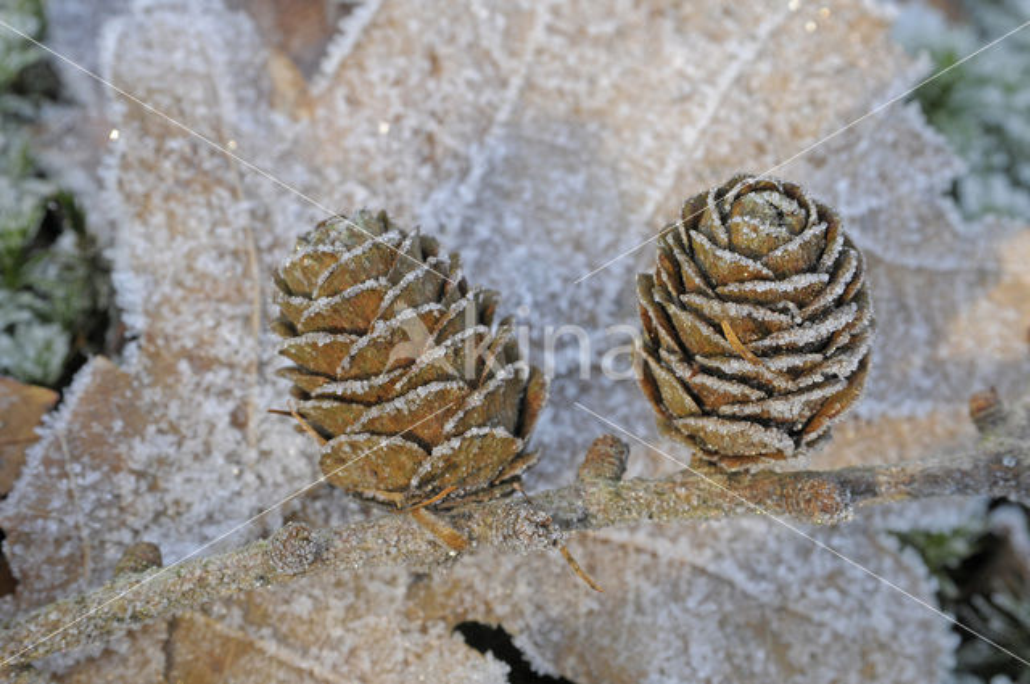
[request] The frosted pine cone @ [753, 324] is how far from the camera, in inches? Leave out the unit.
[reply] 4.8
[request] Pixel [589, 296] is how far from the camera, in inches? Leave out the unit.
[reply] 6.3
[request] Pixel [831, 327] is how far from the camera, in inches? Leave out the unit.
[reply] 4.8
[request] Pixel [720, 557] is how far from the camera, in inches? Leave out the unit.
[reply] 5.8
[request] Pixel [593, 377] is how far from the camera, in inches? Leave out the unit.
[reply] 6.2
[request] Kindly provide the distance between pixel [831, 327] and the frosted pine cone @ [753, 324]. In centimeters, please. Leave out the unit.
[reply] 0.7
